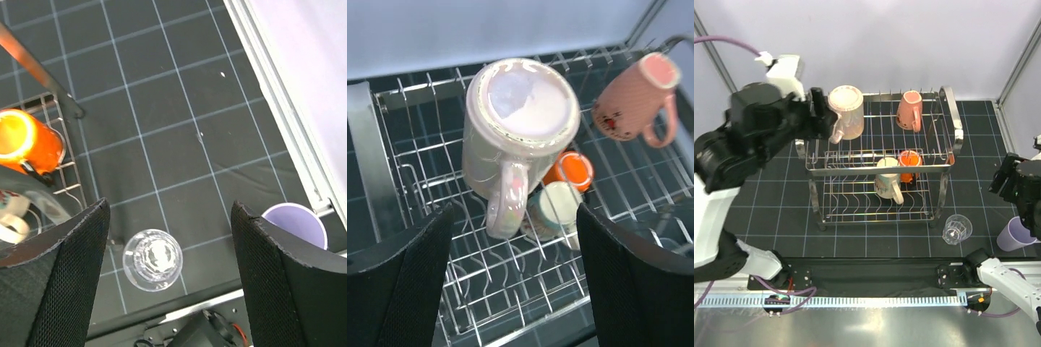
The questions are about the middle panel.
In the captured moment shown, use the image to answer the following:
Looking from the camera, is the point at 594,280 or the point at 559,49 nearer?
the point at 594,280

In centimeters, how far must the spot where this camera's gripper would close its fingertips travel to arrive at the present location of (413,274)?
6.9

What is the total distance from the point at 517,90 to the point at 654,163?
67.9 cm

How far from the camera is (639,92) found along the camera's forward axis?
0.293 m

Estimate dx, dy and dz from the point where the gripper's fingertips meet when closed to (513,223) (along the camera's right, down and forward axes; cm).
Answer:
(-0.2, 1.7, 5.7)

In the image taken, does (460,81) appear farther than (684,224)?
No

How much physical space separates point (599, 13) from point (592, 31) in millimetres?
64

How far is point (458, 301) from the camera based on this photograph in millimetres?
541

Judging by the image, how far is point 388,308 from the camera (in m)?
0.072

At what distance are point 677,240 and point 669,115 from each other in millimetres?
519

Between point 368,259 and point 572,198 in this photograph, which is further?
point 572,198

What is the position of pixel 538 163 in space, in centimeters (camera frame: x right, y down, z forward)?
(1.3, -0.7, 20.5)

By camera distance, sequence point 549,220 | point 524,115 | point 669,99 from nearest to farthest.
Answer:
point 524,115 → point 669,99 → point 549,220

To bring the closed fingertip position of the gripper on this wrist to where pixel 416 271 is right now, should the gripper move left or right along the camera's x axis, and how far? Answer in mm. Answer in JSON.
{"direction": "left", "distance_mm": 31}

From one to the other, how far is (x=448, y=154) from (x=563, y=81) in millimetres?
473

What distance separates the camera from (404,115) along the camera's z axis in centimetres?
67.6

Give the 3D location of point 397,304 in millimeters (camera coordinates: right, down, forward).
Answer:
(-34, 36, 78)

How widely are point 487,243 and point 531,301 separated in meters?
0.148

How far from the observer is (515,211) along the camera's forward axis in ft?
0.652

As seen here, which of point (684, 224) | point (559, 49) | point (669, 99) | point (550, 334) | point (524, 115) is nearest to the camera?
point (524, 115)

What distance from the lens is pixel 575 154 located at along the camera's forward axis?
1.901 feet

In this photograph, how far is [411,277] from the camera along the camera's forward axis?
8.8 cm

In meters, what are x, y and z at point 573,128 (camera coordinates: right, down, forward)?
(0.038, -0.032, 0.204)

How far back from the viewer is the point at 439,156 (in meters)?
0.656

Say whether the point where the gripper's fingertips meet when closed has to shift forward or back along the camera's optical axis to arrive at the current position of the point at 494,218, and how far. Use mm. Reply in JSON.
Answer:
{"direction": "forward", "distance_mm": 65}

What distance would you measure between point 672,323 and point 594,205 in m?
0.648

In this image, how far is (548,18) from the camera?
750 millimetres
